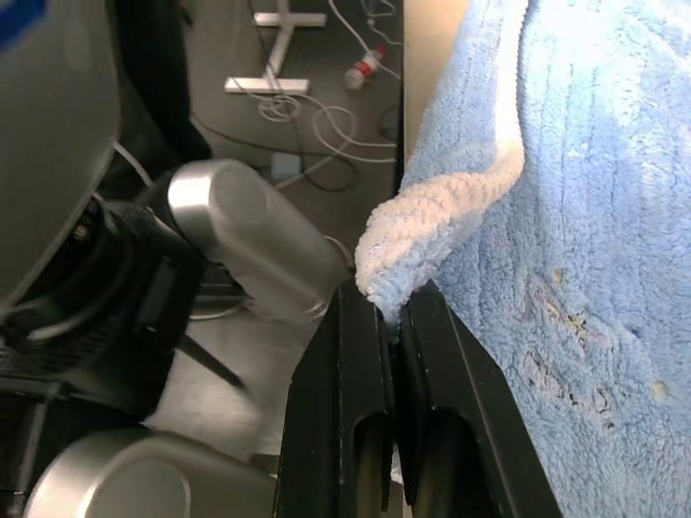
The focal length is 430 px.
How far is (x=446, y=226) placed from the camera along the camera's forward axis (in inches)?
3.31

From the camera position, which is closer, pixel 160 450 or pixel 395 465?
pixel 395 465

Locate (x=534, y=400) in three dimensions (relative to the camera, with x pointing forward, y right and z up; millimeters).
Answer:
(97, 45, -33)

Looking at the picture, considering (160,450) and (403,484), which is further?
(160,450)

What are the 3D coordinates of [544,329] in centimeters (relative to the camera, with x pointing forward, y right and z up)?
(10.8, 5.2, -1.8)

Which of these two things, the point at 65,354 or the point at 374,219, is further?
the point at 65,354

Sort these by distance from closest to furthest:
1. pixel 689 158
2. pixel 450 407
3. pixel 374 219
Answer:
1. pixel 450 407
2. pixel 374 219
3. pixel 689 158

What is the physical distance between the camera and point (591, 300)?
0.114 metres

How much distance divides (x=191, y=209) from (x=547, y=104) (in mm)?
287

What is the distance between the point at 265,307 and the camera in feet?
1.558

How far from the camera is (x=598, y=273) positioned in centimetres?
11.8

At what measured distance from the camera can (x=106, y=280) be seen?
10.96 inches

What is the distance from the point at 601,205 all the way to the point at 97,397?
29.7 cm

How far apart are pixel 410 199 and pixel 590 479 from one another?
7.1cm

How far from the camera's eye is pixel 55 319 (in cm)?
26.4

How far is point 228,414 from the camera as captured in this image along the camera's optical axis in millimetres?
956

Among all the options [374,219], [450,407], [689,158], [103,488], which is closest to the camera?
[450,407]

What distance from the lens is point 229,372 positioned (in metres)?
0.992

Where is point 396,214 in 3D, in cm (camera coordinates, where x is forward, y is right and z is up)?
(8.3, 1.1, 0.9)

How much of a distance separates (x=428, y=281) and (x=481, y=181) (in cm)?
2.9

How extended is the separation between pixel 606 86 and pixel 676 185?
0.048m

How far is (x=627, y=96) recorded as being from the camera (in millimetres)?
150
